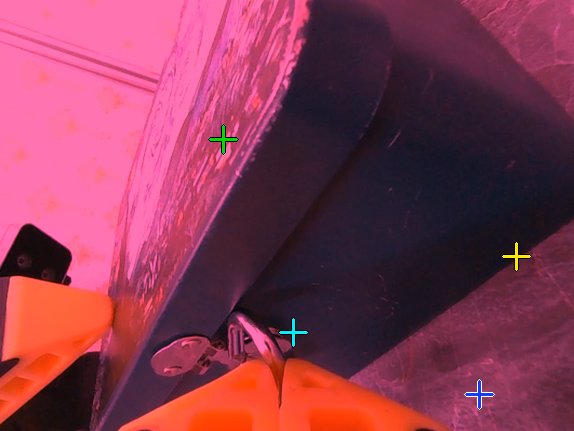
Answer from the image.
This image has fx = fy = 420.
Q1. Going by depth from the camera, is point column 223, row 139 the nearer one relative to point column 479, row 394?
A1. Yes

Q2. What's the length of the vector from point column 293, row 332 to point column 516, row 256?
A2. They're about 58 mm apart.

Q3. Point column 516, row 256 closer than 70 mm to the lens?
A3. No

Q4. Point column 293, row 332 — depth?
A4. It's about 111 mm away.

